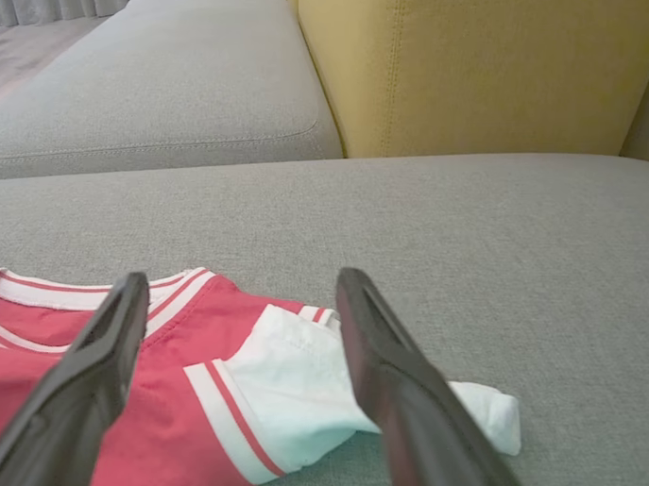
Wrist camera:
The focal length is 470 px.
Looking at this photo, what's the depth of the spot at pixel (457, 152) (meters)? 0.578 m
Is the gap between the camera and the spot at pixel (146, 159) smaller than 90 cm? Yep
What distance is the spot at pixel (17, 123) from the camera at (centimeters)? 59.3 cm
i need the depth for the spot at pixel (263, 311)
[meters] 0.254 m
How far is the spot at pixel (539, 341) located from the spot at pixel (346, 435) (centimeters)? 12.8 cm
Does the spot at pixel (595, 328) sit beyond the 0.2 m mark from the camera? Yep
